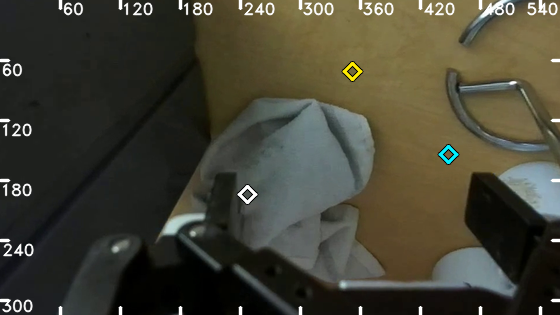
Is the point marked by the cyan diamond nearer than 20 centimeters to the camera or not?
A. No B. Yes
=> A.
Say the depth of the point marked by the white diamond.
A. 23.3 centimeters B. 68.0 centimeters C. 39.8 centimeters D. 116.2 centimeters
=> C.
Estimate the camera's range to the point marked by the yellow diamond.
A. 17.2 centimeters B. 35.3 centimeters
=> B.
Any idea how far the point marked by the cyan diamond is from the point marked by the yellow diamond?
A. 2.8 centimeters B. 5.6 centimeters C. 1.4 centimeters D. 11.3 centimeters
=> D.
